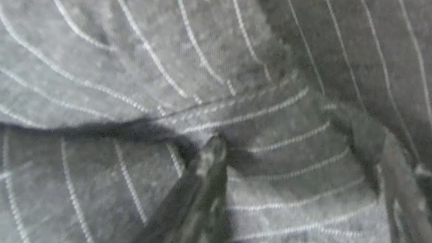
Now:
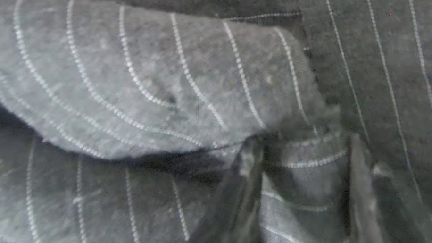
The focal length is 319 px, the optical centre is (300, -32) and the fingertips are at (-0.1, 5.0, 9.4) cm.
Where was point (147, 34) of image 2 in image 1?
out of view
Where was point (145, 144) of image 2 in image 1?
[80, 105]
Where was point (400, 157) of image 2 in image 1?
[349, 87]
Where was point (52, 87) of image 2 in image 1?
out of view
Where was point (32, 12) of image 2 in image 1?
out of view
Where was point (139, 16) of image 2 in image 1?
out of view
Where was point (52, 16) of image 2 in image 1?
out of view
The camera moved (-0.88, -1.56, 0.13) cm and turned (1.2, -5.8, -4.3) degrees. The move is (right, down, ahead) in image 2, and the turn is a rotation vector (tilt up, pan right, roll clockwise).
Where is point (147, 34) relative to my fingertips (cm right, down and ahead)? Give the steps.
Match in image 1: out of view, so can't triangulate
Estimated depth ≈ 8.3 cm
Right of the camera = (x - centre x) * depth / focal length = (147 - 300) * 8.3 / 319 = -4.0 cm
Down from the camera = (y - centre y) * depth / focal length = (34 - (-32)) * 8.3 / 319 = 1.7 cm
From the fingertips = (right, down, depth) - fingertips = (-4.0, 1.7, 8.3) - (-0.1, 5.0, 9.4) = (-3.9, -3.3, -1.1) cm
Between the fingers? no
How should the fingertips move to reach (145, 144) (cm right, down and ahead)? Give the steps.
Match in image 1: (80, 105)
Lens distortion: small
Without the rotation = (80, 105) rotated by (-1.2, 5.8, 4.3) degrees = (114, 89)
Disparity in y = 89 - 144 = -55 px
Pixels from centre = 89 - (-32) = 121 px
Depth = (focal length * move down - pixels from centre * move ahead) / disparity = (319 * (-1.56) - 121 * 0.13) / (-55) = (-497.64 - 15.73) / (-55) = -513.37 / (-55) = 9.3 cm
Right of the camera ≈ -4.5 cm
Down from the camera ≈ 4.8 cm
From the fingertips = (right, down, depth) - fingertips = (-4.5, 4.8, 9.3) - (-0.1, 5.0, 9.4) = (-4.4, -0.2, -0.1) cm
Between the fingers? maybe
